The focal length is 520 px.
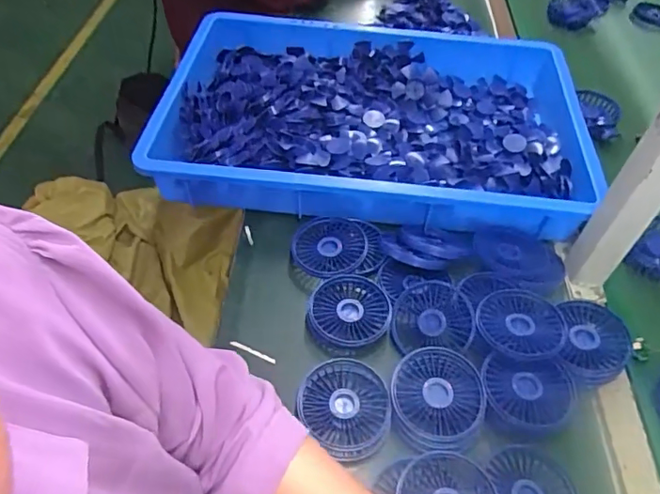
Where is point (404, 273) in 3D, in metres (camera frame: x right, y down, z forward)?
(0.085, 0.030, 0.591)

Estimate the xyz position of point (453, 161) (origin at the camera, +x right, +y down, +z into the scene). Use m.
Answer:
(0.160, -0.112, 0.677)

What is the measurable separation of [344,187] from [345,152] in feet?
0.28

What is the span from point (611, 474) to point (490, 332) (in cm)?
16.2

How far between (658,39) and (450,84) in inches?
19.40

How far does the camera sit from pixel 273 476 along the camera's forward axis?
40.6 centimetres

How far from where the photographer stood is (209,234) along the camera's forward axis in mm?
1211

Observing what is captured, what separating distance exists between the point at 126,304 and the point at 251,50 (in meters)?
0.61

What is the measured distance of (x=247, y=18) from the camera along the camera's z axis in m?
0.79

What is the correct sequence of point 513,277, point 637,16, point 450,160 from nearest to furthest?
point 513,277 → point 450,160 → point 637,16

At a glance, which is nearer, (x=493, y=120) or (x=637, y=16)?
(x=493, y=120)

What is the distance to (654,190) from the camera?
0.50 m

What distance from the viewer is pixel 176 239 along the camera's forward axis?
1219mm

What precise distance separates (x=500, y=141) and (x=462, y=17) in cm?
36.9

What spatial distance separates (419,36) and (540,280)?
440 millimetres

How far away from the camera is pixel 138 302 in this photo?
0.29m

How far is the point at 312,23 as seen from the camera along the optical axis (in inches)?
31.75

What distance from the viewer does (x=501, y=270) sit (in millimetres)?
580

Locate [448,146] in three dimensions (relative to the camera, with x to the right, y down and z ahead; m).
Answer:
(0.160, -0.134, 0.701)

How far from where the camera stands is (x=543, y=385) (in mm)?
510

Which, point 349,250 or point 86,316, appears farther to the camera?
point 349,250

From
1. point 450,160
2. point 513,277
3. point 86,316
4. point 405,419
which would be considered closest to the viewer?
point 86,316

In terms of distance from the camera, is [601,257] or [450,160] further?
[450,160]
